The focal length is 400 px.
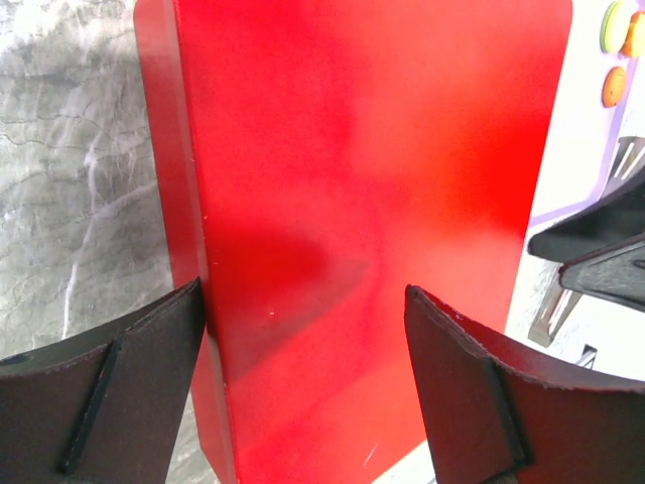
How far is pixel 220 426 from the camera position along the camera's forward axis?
160 millimetres

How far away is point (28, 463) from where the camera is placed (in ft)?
0.207

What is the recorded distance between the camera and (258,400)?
15.1 centimetres

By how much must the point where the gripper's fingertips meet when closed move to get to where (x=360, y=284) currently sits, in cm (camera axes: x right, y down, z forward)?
(2.2, -0.1, 1.6)

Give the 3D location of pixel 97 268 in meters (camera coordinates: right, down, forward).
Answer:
(-0.097, 0.010, 0.170)

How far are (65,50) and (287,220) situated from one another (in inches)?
4.03

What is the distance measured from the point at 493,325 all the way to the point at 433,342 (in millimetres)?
161

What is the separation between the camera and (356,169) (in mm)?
147

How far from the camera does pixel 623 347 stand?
0.686 meters

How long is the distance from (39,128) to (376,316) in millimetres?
153

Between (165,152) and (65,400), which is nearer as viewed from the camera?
(65,400)

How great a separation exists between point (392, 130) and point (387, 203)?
29mm

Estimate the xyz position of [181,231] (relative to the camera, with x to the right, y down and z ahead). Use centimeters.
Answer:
(-5.2, -0.5, 14.9)

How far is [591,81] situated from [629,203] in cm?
21.0

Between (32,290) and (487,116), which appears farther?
(487,116)

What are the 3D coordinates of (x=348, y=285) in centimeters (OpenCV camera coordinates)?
(1.1, 1.7, 16.2)

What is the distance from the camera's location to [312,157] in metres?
0.134

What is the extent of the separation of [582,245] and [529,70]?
0.427 ft

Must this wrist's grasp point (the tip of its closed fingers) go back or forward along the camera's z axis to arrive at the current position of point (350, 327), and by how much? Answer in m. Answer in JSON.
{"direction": "forward", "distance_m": 0.020}

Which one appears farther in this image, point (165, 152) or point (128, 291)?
point (128, 291)

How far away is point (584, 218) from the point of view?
0.255m

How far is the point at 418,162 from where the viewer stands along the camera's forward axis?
0.542 feet

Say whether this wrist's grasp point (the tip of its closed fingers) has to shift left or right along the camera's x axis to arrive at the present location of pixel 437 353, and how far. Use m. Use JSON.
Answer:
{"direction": "right", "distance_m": 0.038}

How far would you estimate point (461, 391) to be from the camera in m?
0.090

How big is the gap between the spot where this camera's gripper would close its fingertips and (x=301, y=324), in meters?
0.014

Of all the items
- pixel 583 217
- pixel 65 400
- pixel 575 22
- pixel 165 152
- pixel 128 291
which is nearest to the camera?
pixel 65 400

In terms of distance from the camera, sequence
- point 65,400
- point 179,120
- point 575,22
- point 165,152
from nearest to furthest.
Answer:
point 65,400 → point 179,120 → point 165,152 → point 575,22
